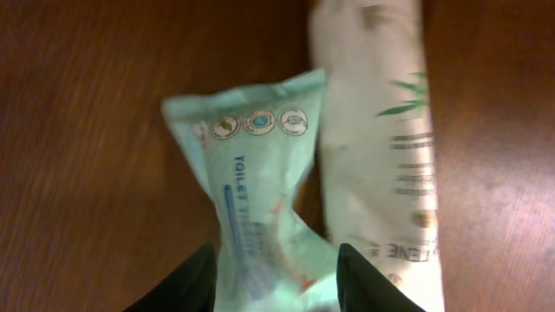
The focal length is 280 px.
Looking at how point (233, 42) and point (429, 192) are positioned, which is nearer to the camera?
point (429, 192)

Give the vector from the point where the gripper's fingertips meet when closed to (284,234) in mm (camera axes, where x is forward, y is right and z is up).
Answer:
(37, 4, -2)

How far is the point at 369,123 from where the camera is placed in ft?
0.422

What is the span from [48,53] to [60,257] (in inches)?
4.97

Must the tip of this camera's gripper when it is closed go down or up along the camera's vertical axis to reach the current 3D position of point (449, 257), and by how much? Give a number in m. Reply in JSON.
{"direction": "down", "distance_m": 0.027}

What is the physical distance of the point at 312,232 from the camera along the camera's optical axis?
0.151 meters

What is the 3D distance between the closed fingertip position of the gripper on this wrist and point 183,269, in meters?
0.033

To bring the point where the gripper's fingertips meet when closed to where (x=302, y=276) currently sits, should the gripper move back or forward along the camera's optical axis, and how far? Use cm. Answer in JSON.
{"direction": "forward", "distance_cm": 3.6}

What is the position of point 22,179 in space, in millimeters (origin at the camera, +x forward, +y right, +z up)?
(171, -155, -15)

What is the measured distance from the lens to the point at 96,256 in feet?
0.557

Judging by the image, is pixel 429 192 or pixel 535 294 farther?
pixel 535 294

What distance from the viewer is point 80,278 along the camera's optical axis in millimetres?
169

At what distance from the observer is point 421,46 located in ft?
0.557

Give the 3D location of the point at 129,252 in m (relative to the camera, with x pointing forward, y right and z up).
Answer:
(0.170, -0.088, -0.059)

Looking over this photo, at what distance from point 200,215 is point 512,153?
19.2 centimetres

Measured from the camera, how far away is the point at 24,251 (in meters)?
0.170

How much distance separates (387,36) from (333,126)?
0.046 m

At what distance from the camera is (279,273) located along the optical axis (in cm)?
13.0

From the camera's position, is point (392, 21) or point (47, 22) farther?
point (47, 22)

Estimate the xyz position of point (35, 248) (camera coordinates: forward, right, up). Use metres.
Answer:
(0.170, -0.146, -0.057)

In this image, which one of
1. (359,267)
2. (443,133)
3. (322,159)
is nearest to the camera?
(359,267)

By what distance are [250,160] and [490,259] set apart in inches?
6.22

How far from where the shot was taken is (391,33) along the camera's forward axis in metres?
0.120

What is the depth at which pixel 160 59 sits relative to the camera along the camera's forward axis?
17.2 centimetres

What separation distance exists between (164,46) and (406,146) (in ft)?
0.488

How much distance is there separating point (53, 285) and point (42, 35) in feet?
0.506

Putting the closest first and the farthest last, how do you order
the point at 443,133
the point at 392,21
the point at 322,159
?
the point at 392,21, the point at 322,159, the point at 443,133
